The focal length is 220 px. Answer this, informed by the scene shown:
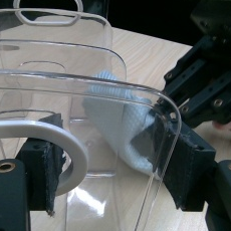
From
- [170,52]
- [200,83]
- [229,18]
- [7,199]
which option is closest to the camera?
[7,199]

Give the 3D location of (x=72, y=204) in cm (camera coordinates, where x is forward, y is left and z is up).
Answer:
(18.8, 3.8, -7.8)

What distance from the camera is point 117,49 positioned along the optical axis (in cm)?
46.0

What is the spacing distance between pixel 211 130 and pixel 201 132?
1.5 centimetres

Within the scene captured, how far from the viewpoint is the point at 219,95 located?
0.167 m

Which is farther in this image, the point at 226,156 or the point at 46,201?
the point at 226,156

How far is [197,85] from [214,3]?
0.064 meters

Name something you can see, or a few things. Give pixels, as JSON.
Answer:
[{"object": "organizer", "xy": [25, 84]}]

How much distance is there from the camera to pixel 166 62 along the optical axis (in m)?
0.429

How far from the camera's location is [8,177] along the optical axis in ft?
0.198

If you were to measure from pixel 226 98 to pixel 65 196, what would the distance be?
15.1cm

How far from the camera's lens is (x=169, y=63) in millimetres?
425

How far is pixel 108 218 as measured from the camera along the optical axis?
18.3 cm

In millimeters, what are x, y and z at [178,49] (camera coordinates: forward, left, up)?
(482, -132, 140)

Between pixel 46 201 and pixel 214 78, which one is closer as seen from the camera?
pixel 46 201

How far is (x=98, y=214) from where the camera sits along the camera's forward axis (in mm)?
184

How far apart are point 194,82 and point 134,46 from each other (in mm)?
310

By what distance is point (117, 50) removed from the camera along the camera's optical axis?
0.454 m
